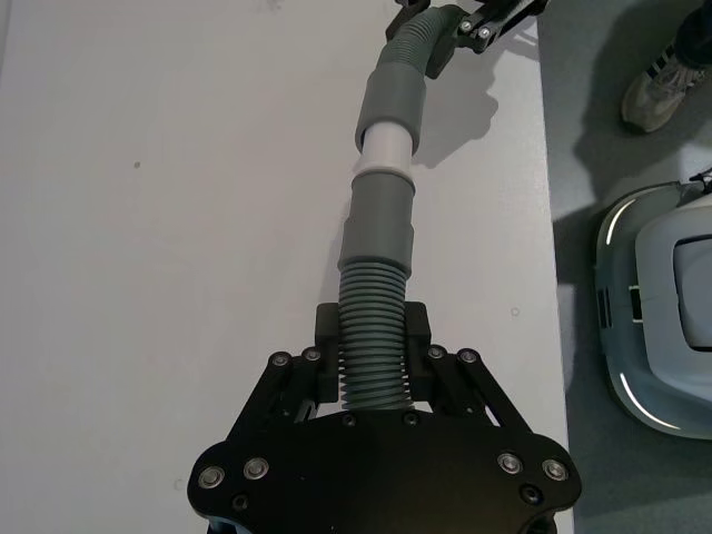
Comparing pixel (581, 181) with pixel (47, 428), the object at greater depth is pixel (581, 181).
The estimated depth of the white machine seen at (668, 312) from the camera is 25.0 inches.
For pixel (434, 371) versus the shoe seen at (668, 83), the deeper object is the shoe seen at (668, 83).
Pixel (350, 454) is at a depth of 4.6 inches.
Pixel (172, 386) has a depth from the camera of 11.5 inches.
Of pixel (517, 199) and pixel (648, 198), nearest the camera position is pixel (517, 199).
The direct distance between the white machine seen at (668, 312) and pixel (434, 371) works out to 25.4 inches.
